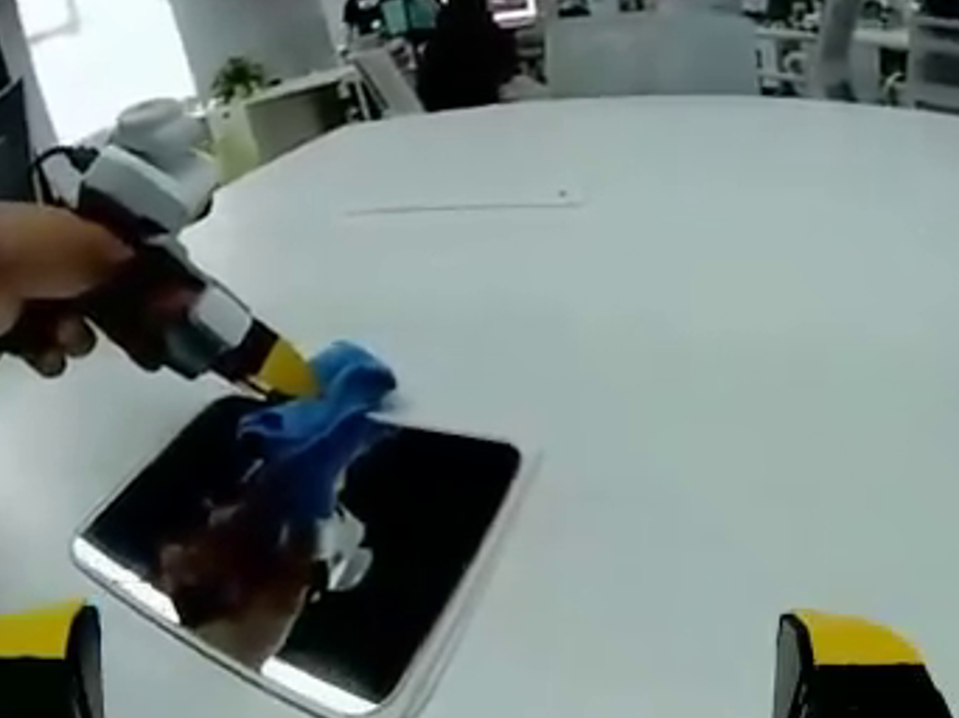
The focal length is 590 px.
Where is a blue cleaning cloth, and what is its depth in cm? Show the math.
Pixel: (309, 441)
Endpoints: (261, 489), (390, 372)
Size in pixels = √((390 - 261)² + (489 - 372)²) = 174 px
True size ≈ 10.2 cm
Distance = focal length · true size / size in pixels = 590 · 10.2 / 174 = 34.6 cm
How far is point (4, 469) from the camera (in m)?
0.399
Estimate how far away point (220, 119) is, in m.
3.670
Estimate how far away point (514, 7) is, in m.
2.794
